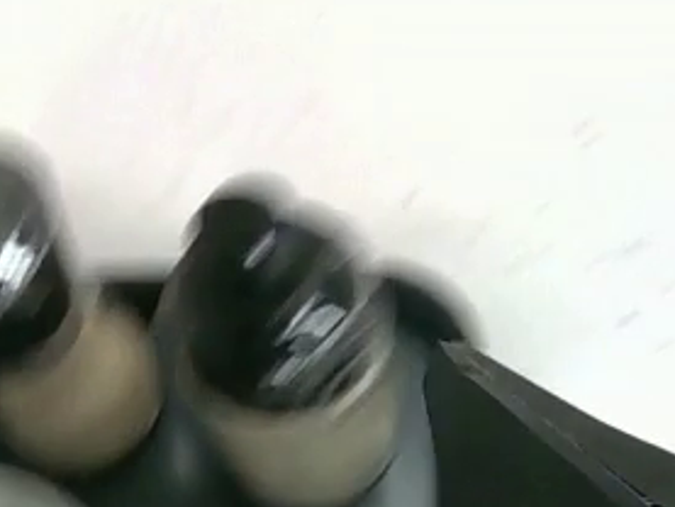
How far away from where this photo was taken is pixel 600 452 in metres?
0.103

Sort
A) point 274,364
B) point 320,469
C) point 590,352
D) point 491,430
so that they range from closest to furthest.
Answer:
point 491,430 → point 274,364 → point 320,469 → point 590,352

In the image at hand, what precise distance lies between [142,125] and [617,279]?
0.209 meters

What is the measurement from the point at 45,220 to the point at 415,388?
0.530 ft

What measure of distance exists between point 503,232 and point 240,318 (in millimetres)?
163

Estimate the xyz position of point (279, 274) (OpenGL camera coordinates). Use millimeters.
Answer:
(-15, -5, -243)

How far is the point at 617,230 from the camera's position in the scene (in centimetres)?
38.4

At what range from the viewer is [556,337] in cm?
36.5

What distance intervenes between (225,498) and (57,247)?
12.9cm

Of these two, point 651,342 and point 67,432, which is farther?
point 651,342

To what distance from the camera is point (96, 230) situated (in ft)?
1.327

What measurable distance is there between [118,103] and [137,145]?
1.07 inches

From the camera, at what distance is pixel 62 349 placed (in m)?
0.285

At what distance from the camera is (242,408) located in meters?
0.266

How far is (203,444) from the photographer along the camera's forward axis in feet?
1.161

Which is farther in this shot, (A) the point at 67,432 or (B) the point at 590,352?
(B) the point at 590,352

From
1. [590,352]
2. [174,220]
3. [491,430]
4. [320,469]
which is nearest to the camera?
[491,430]

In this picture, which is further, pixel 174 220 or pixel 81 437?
pixel 174 220

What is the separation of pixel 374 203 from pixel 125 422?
0.445 feet

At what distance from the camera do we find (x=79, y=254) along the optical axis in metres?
0.399

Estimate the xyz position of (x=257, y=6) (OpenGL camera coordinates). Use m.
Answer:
(-0.039, 0.119, -0.459)

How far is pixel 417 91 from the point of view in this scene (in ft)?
1.395

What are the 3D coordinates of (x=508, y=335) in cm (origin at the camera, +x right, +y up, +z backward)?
(6.1, -3.0, -36.7)
